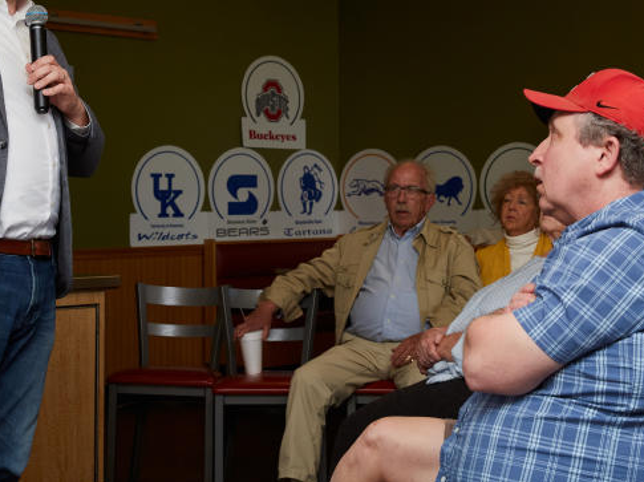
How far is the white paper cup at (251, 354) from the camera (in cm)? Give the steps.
Endpoints: (252, 331), (252, 378)
Real size ≈ 18.9 cm
Size in pixels = 378 - 331 = 47 px
Focal length ≈ 1150 px
Distance = focal length · real size / size in pixels = 1150 · 18.9 / 47 = 462.4 cm
